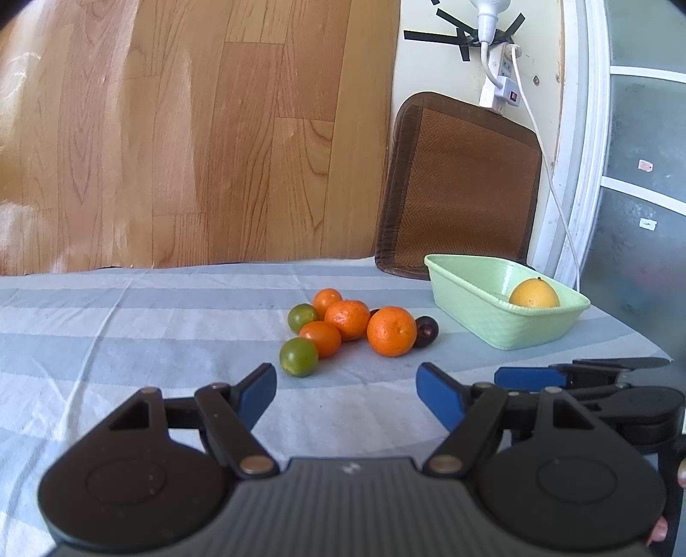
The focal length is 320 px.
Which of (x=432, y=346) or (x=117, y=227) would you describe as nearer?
(x=432, y=346)

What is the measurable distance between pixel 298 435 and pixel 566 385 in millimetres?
182

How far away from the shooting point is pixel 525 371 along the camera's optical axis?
20.1 cm

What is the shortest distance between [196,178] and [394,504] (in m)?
0.464

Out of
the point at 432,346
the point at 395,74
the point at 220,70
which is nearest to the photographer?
the point at 432,346

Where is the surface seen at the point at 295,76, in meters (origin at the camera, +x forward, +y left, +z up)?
(0.379, 0.080, 0.316)

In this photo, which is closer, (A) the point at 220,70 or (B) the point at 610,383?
(B) the point at 610,383

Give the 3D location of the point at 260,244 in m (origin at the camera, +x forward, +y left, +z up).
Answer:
(0.474, 0.138, 0.077)

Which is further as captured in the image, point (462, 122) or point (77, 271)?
point (462, 122)

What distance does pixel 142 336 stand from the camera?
0.232 metres

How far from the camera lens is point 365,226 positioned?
0.516 meters

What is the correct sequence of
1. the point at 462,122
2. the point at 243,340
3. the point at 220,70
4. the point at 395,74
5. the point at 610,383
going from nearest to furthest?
the point at 610,383, the point at 243,340, the point at 220,70, the point at 395,74, the point at 462,122

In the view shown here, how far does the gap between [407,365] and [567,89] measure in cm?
76.3

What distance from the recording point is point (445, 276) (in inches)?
13.07

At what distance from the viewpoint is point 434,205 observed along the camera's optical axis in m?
0.523

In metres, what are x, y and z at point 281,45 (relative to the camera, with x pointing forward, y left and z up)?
(0.350, 0.100, 0.361)

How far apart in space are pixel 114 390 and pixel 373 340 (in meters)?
0.202

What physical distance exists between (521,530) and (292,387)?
188 mm

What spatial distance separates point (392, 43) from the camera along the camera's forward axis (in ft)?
1.292

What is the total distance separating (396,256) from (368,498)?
0.509 metres

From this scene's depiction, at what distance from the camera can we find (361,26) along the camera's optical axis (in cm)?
36.5

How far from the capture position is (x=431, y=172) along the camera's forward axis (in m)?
0.496

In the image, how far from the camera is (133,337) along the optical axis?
227mm
